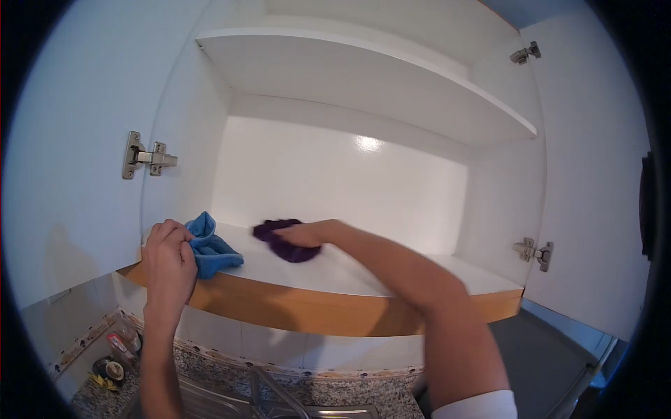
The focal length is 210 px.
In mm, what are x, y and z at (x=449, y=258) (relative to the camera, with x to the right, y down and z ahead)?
(360, 157, 557)

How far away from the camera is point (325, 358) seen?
573 millimetres

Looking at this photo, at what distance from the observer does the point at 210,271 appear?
0.23 metres

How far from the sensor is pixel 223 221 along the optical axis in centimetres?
48.9

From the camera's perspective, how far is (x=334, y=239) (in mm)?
339

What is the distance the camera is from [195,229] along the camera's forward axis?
28.0 centimetres

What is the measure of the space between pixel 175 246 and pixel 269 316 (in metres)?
0.15

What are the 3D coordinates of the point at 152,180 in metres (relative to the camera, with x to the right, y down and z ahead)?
(-0.267, -0.038, 0.239)

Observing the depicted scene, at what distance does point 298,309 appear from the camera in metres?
0.25

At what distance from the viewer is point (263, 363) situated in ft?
1.81

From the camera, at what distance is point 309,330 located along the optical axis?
26.1 centimetres

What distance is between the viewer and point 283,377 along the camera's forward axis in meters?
0.55

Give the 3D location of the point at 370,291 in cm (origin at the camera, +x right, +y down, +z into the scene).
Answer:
(5.3, 11.0, 25.6)

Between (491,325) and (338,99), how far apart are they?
2.040 ft
